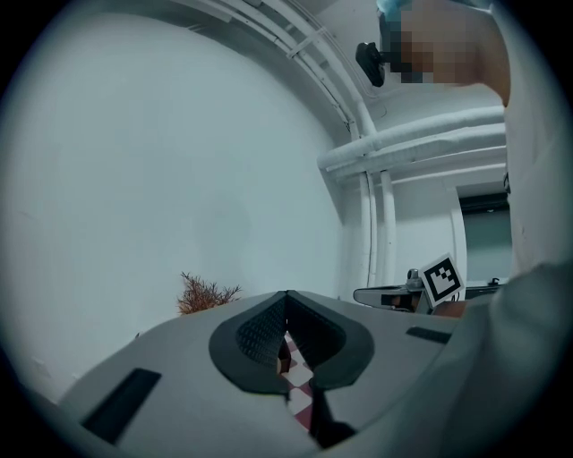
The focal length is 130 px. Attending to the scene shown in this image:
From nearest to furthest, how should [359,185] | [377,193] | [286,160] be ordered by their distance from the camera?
[286,160] → [377,193] → [359,185]

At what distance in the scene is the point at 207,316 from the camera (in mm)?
66

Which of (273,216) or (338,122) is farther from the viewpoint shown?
(338,122)

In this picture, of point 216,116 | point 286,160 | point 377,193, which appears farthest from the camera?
point 377,193

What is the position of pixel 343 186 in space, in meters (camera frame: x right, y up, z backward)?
(0.673, 0.481, -1.471)

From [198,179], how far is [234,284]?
482mm

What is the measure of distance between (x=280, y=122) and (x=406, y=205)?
129.2 centimetres

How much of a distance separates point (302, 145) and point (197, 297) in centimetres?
119.1

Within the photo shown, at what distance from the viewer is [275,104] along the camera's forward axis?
2.700 feet

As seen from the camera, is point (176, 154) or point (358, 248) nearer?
point (176, 154)

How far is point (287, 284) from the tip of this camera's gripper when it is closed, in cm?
73.5

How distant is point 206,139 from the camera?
50.3cm

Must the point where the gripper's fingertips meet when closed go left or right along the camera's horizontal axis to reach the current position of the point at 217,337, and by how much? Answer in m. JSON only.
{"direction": "left", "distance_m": 0.040}

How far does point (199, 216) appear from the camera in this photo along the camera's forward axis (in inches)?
19.13

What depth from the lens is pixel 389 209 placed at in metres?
0.911

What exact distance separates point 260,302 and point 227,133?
0.773 meters

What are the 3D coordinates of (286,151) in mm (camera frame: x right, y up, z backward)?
(10, 530, -869)

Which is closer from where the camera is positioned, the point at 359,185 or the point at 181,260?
the point at 181,260

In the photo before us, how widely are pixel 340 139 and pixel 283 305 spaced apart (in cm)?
196.9

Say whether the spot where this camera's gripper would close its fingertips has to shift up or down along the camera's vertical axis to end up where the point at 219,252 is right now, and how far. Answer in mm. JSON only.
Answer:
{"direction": "down", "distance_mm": 52}

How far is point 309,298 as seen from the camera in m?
0.093

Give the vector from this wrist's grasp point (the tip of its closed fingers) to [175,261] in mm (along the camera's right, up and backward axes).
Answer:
(-415, -72, -300)

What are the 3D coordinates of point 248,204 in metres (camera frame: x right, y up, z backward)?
(-0.182, 0.115, -0.646)

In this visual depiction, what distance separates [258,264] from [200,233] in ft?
1.014

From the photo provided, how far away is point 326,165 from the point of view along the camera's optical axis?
1130mm

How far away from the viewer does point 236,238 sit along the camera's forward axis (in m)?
0.593

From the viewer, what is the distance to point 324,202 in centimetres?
115.2
